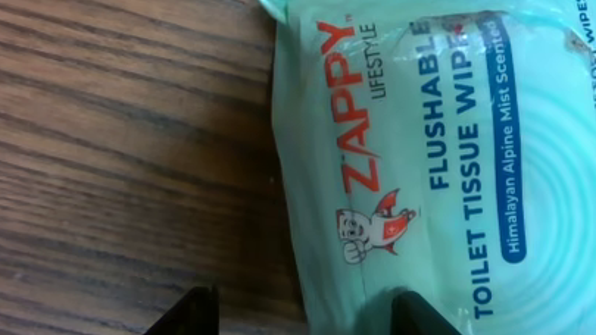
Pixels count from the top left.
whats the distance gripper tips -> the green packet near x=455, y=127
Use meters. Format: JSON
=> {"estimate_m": 0.05}
